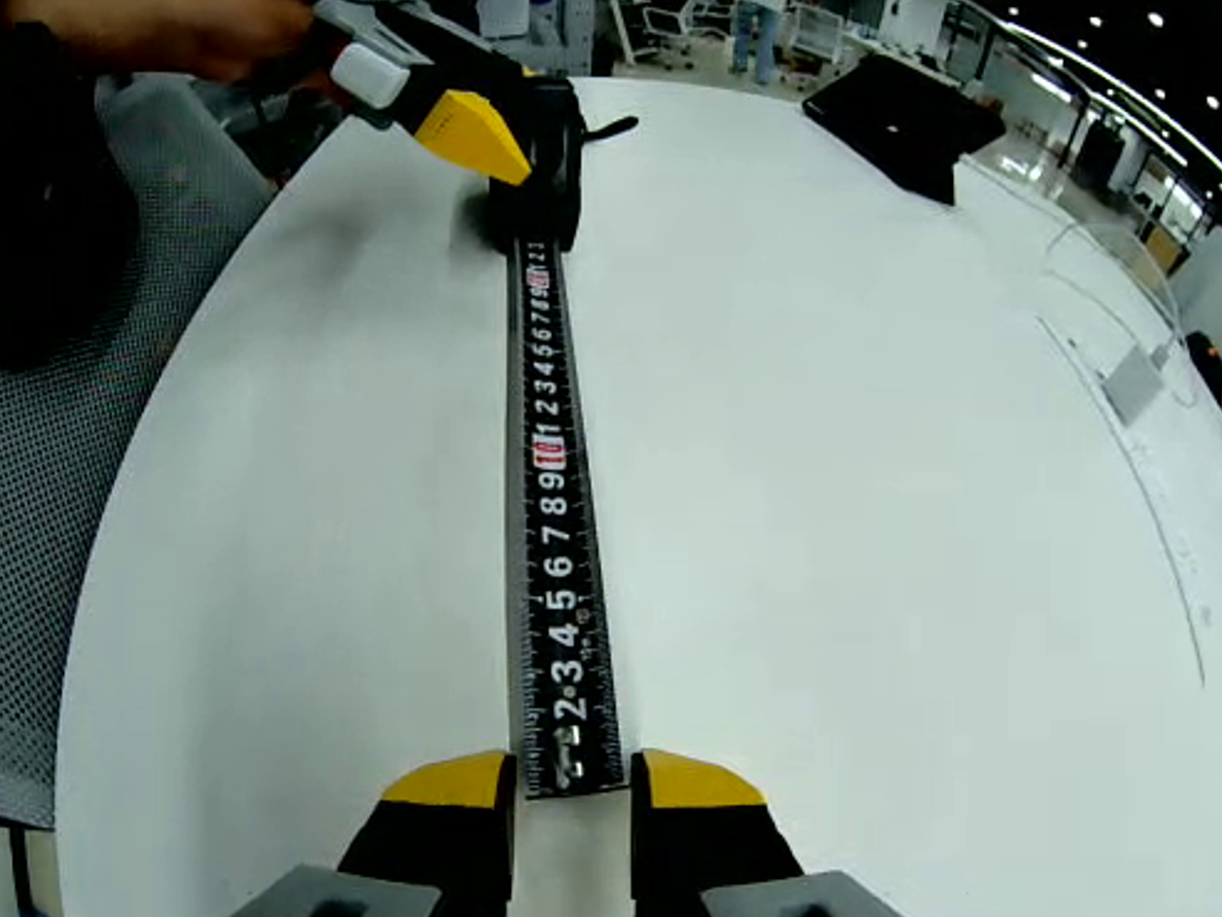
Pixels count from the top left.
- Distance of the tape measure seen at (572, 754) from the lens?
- 0.111 meters.
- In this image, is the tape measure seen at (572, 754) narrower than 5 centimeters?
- Yes.
